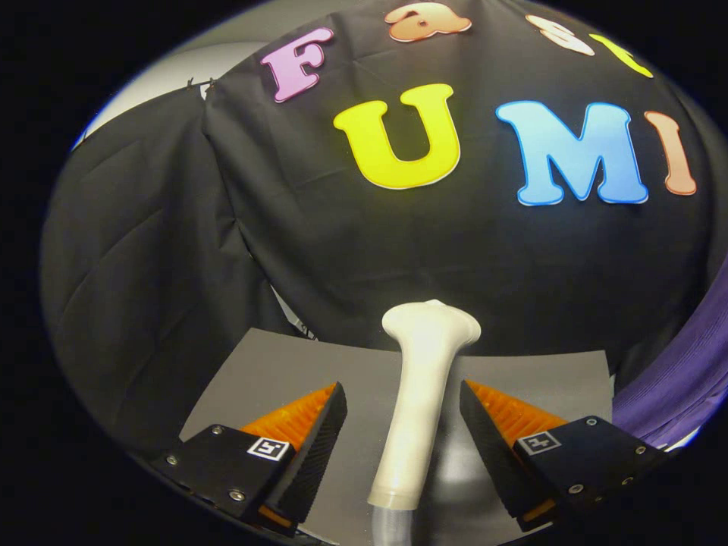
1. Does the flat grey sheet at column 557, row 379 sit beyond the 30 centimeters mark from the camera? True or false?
False
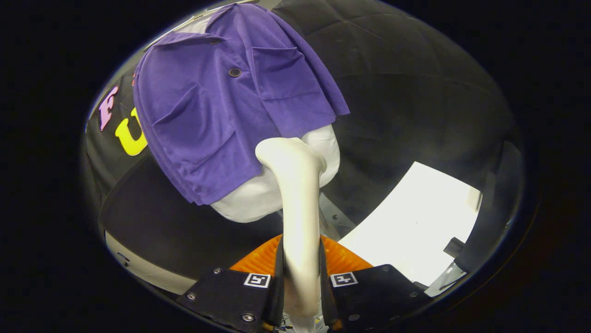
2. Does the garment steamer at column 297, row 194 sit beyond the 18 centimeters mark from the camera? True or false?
False
